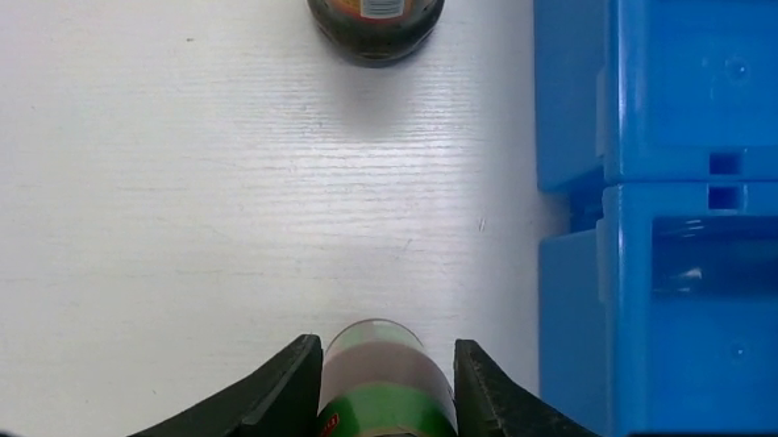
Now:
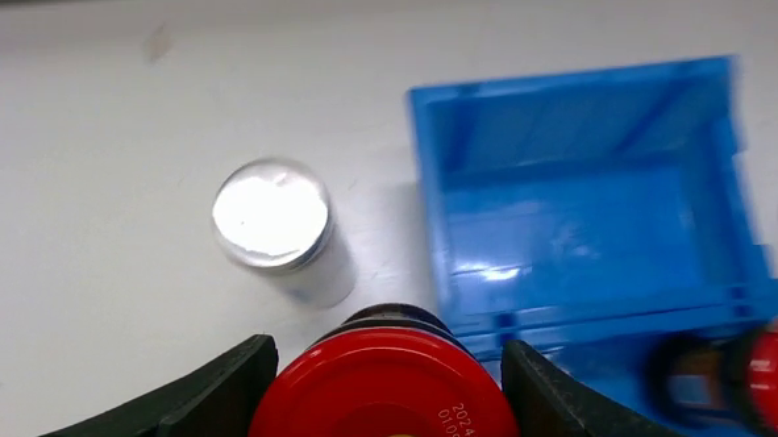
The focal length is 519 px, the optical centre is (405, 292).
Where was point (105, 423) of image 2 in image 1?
on the gripper
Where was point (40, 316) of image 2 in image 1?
out of view
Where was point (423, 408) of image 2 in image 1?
moved
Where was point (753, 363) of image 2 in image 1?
out of view
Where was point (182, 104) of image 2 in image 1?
out of view
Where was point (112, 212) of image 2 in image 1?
out of view
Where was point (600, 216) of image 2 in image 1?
out of view
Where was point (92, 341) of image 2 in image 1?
out of view
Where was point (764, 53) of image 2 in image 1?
out of view
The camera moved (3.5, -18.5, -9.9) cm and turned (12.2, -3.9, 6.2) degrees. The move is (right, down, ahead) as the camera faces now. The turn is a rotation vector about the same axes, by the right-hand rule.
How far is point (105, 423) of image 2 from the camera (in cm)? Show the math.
Same point in image 1: it moves with the camera, so can't triangulate
Depth by eye: about 8.5 cm
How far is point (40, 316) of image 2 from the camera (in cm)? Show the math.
Same point in image 1: out of view, so can't triangulate
Depth by eye: about 39.6 cm
